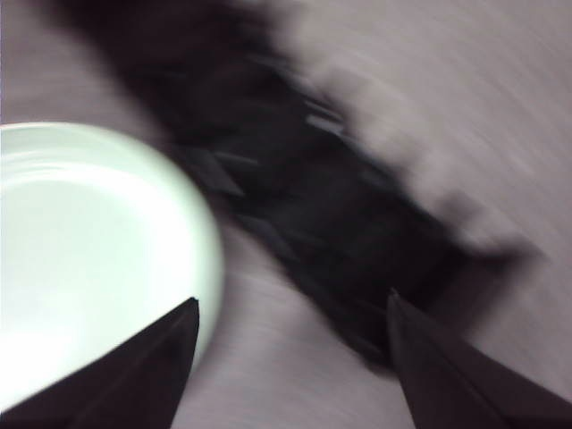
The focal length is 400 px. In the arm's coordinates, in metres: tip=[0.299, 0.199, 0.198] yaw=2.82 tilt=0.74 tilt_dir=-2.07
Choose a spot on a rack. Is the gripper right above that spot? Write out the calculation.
Rack: pixel (331, 224)
Where the gripper would land: (251, 340)
Error right in the image ≈ 0.052 m
Error up in the image ≈ 0.079 m
Image right, in the arm's axes = (cos(yaw), sin(yaw)) = (cos(2.82), sin(2.82)) = (-0.949, 0.316)
Image up, in the arm's axes = (-sin(yaw), cos(yaw)) = (-0.316, -0.949)
Move = error right × image right + error up × image up = 0.052 × (-0.949, 0.316) + 0.079 × (-0.316, -0.949) = (-0.074, -0.059) m
Target = tip + move = (0.299, 0.199) + (-0.074, -0.059) = (0.225, 0.140) m
Distance to move = √((-0.074)² + (-0.059)²) = 0.095 m
Lined up (within 0.02 m)? 0.095 ≥ 0.02, so no
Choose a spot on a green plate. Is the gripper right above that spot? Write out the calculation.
Green plate: pixel (90, 251)
Where the gripper would land: (251, 340)
Error right in the image ≈ -0.111 m
Error up in the image ≈ 0.054 m
Image right, in the arm's axes = (cos(yaw), sin(yaw)) = (cos(2.82), sin(2.82)) = (-0.949, 0.316)
Image up, in the arm's axes = (-sin(yaw), cos(yaw)) = (-0.316, -0.949)
Move = error right × image right + error up × image up = -0.111 × (-0.949, 0.316) + 0.054 × (-0.316, -0.949) = (0.088, -0.086) m
Target = tip + move = (0.299, 0.199) + (0.088, -0.086) = (0.387, 0.113) m
Distance to move = √(0.088² + (-0.086)²) = 0.123 m
Lined up (within 0.02 m)? 0.123 ≥ 0.02, so no
